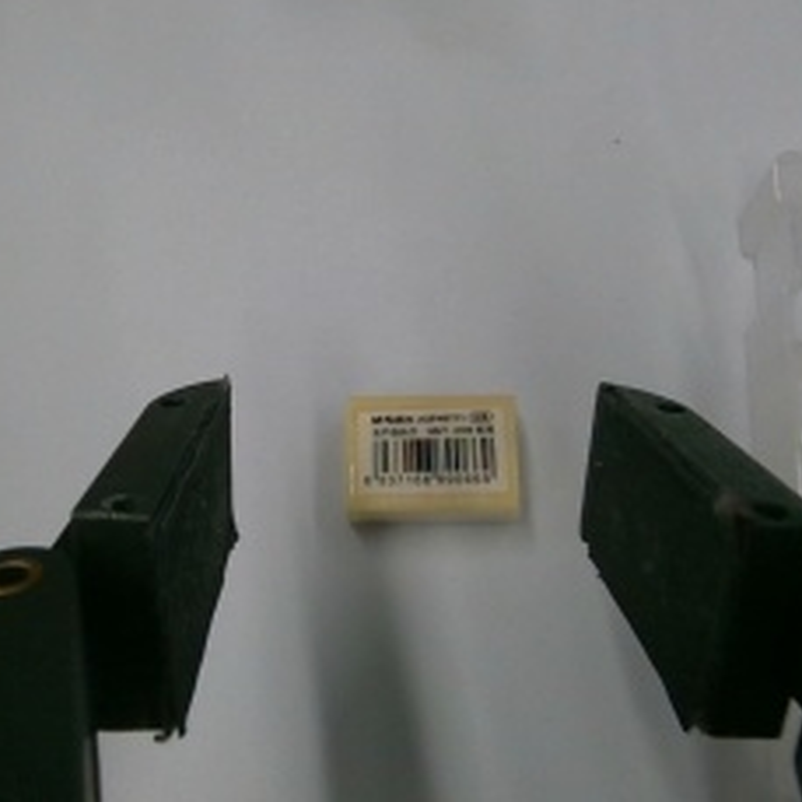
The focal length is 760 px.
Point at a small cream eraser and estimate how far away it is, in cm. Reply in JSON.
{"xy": [432, 443], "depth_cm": 14.2}
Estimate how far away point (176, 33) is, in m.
0.204
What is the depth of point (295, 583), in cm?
14.8
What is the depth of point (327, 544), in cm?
15.0
